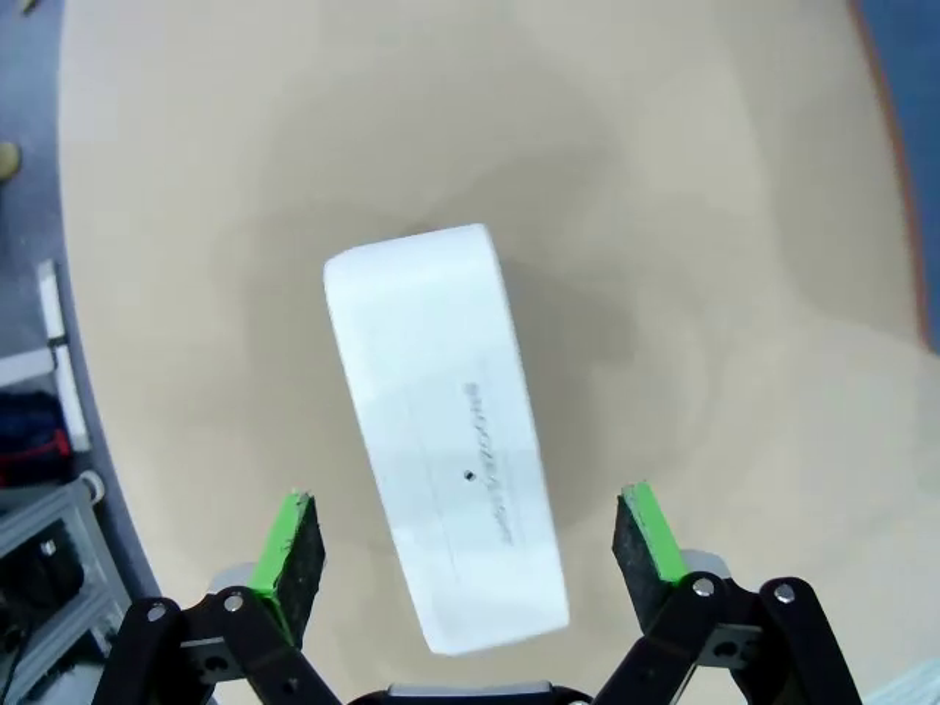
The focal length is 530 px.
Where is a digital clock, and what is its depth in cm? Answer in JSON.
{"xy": [444, 435], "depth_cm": 14.2}
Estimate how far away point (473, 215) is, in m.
0.20
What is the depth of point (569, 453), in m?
0.22
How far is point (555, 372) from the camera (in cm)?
21.1
